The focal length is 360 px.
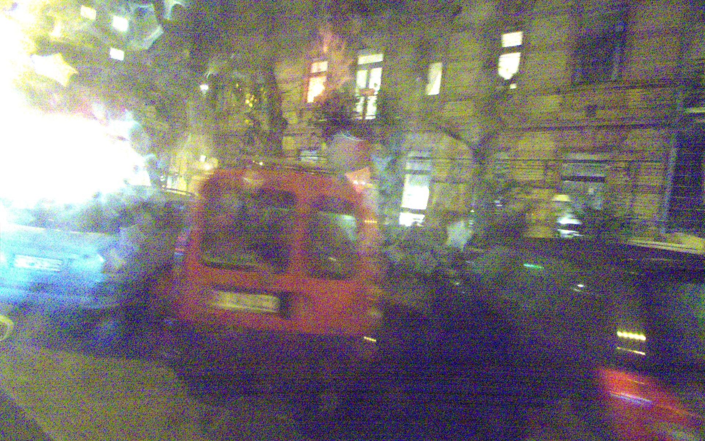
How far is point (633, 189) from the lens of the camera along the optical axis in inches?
357

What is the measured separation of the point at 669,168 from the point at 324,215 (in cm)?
1000

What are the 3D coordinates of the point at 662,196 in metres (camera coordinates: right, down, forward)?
(7.44, -0.78, 8.76)

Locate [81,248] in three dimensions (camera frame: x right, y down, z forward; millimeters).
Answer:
(-2668, 174, 3542)

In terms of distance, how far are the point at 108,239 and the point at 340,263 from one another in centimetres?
246

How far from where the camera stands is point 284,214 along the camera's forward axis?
2.51 meters

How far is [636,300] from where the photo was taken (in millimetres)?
1535

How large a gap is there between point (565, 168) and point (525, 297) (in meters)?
9.28

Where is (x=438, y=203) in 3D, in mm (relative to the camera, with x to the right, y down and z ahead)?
(2707, -838, 11660)

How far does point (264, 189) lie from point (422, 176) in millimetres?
10066

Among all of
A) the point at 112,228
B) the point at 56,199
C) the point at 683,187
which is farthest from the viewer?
the point at 683,187

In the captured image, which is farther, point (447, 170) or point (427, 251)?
point (447, 170)

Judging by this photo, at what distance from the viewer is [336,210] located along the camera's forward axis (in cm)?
256

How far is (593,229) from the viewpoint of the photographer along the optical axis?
5905mm

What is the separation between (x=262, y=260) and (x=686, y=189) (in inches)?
399

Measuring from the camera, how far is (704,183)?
8.25m

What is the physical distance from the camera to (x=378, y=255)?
2553 mm

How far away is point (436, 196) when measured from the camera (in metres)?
11.7

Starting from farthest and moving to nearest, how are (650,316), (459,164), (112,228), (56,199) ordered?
(459,164)
(56,199)
(112,228)
(650,316)

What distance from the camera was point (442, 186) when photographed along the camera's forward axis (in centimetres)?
1161

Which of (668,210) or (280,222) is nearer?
(280,222)

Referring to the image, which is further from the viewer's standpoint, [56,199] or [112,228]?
[56,199]

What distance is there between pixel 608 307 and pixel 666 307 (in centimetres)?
22
